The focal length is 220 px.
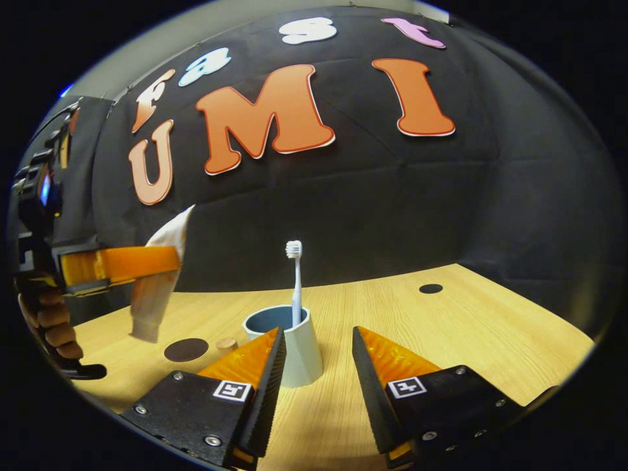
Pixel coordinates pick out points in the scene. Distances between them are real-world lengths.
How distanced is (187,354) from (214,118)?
0.635 m

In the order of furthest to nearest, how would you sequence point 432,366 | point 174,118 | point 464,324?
point 174,118 → point 464,324 → point 432,366

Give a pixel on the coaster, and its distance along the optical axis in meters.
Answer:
(186,350), 0.260 meters

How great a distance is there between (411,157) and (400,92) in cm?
19.7

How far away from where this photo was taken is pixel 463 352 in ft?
0.545

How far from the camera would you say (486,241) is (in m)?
0.433

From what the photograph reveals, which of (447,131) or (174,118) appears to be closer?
(447,131)

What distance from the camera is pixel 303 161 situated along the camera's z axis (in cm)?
46.8

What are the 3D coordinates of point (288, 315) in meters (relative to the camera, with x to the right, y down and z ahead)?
(-0.030, 0.106, 0.228)

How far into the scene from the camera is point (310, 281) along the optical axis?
0.566 m

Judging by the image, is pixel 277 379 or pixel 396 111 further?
pixel 396 111

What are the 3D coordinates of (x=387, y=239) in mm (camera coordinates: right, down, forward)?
(181, 9, 496)

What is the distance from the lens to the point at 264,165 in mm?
486

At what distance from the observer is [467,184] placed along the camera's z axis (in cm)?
40.8

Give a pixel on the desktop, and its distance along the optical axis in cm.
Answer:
(468, 327), 21.0 cm

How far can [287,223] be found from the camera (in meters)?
0.527

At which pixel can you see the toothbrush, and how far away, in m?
[297, 305], 0.197 m

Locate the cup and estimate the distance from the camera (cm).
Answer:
[292,350], 17.0 cm

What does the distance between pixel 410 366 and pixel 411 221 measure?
449mm

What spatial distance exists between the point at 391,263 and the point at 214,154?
22.80 inches

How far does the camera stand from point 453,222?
45.0 cm
